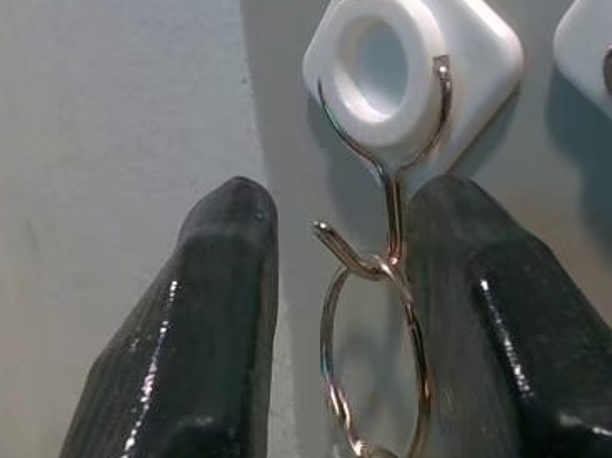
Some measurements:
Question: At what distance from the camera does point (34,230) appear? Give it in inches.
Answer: 14.3 in

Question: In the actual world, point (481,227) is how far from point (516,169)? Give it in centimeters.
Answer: 2.6 cm

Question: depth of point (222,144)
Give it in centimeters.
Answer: 18.7 cm

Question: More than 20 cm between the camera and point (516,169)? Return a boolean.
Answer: false

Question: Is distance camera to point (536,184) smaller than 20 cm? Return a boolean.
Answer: true

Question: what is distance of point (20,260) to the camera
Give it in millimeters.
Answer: 396 mm

